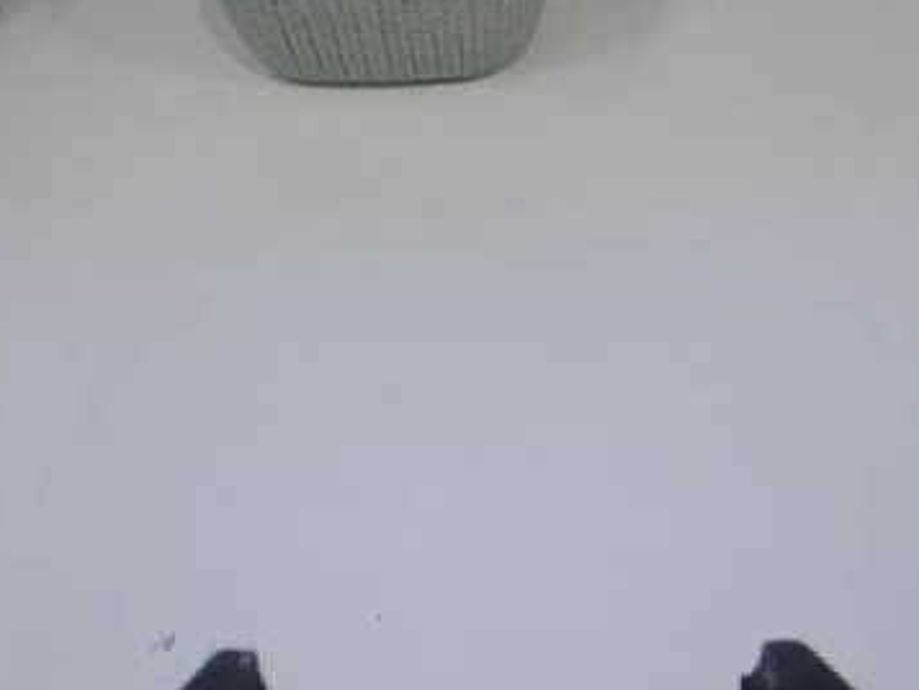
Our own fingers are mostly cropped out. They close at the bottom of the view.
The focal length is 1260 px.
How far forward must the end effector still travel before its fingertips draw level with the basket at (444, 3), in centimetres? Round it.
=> Roughly 44 centimetres ahead of the tips.
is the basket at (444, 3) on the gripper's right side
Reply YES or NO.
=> NO
